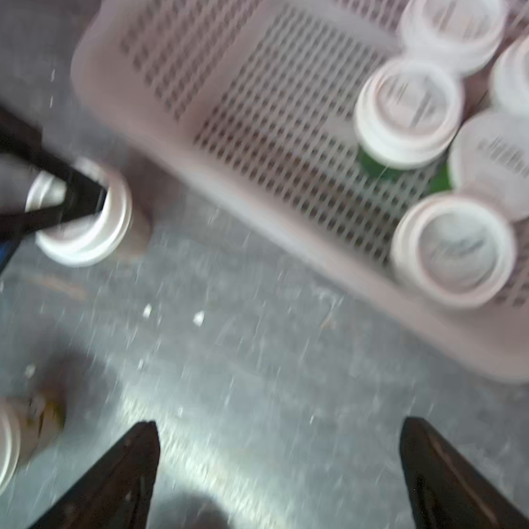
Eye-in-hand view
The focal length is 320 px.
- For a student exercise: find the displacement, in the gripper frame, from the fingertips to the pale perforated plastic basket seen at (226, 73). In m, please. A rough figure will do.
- left: 0.05 m, up: 0.10 m, forward: 0.29 m
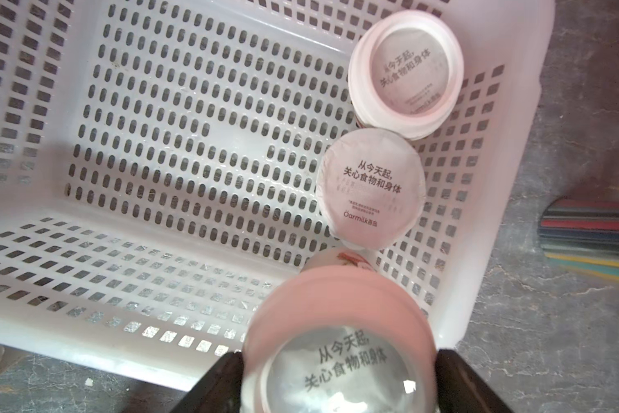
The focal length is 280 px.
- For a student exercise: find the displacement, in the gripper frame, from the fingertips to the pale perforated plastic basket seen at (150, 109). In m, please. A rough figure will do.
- left: 0.16 m, up: 0.06 m, forward: 0.18 m
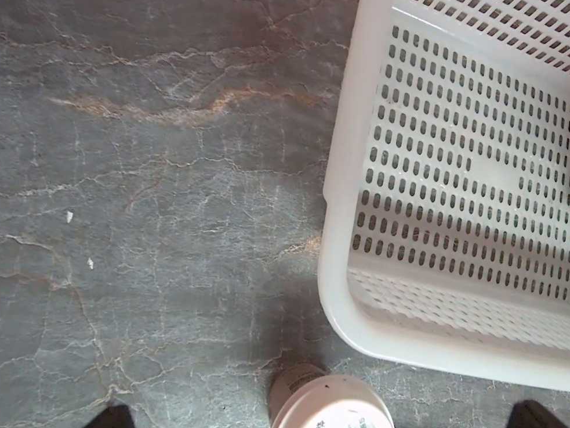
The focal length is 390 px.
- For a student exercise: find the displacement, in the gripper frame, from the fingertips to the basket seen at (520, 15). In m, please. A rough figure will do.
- right: 0.15 m, up: 0.07 m, forward: 0.27 m
